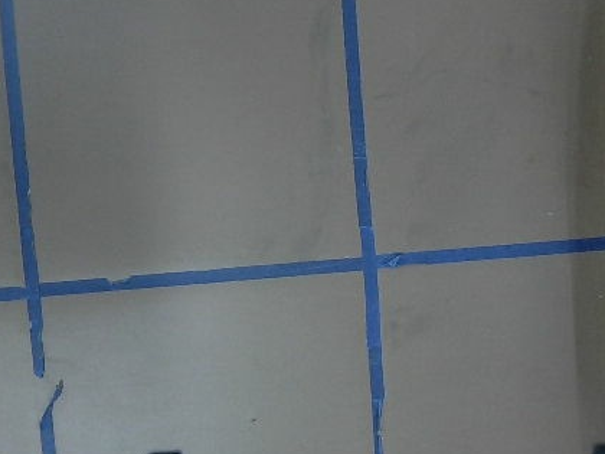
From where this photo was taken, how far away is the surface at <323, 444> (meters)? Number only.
0.497
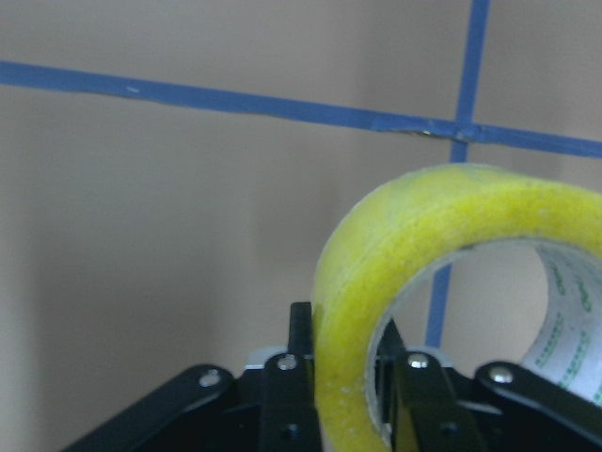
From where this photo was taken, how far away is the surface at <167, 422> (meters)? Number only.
0.091
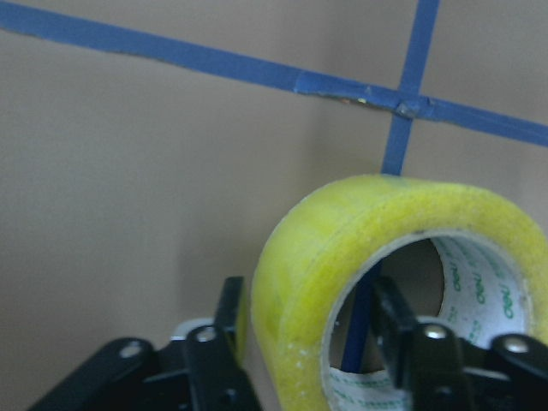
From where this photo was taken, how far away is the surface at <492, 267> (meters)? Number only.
0.148
